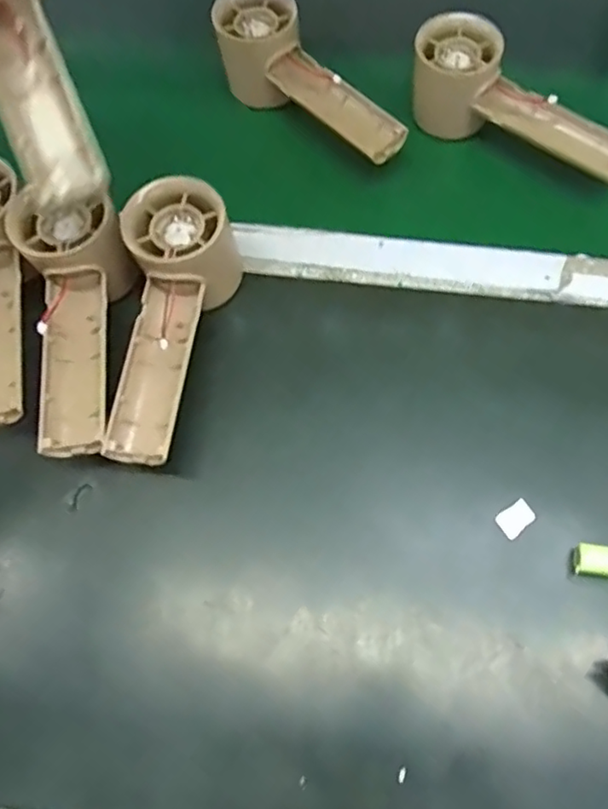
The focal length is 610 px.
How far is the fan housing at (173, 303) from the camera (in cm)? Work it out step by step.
Edges: (185, 176), (162, 465)
True size ≈ 16.3 cm
Size in the image = √((185 − 162)² + (465 − 176)²) = 290 px
Distance = focal length × true size / size in the image = 610 × 16.3 / 290 = 34.3 cm
